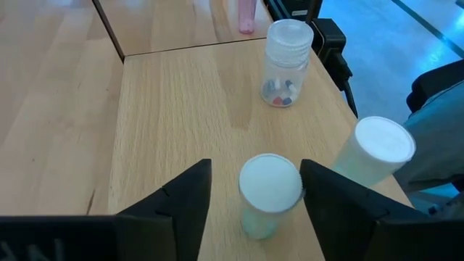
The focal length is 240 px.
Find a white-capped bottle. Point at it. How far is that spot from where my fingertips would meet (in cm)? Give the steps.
Where the fingertips would meet: pixel (255, 174), depth ≈ 11.0 cm
White-capped bottle: pixel (270, 190), depth ≈ 9.7 cm
Forward = object depth − fingertip depth = 9.7 − 11.0 = -1.3 cm
Right of the fingertips ≈ 0.5 cm
Down from the fingertips ≈ 0.5 cm
Straight-line distance = √(forward² + right² + down²) = √((-1.3)² + 0.5² + 0.5²) = 1.5 cm
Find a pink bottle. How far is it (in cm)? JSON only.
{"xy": [246, 17], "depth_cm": 33.0}
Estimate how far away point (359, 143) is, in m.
0.11
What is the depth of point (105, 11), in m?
0.39
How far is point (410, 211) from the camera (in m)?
0.06
